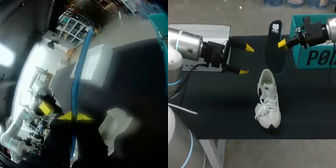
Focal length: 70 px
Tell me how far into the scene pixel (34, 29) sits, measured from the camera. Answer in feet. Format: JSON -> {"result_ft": 9.4}
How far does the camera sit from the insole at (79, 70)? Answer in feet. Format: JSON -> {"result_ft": 0.3}
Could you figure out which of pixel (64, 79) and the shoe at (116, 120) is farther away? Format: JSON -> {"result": "pixel (64, 79)"}
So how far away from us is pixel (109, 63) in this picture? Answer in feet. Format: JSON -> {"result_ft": 1.6}
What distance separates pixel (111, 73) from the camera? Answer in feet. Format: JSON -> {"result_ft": 1.4}
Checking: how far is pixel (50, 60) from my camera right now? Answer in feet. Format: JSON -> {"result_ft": 13.6}
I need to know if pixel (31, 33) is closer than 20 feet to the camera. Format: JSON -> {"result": true}
